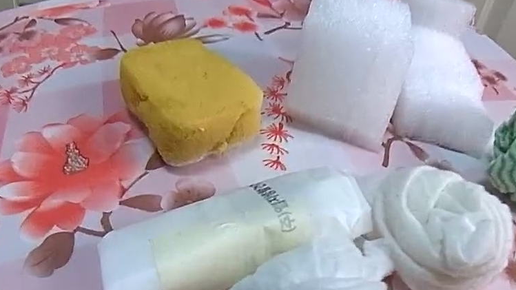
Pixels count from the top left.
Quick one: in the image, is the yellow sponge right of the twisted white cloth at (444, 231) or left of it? left
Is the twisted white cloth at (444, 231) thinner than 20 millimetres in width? no
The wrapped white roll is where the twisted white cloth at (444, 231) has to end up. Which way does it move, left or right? left
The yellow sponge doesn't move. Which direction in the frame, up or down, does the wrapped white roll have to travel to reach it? up
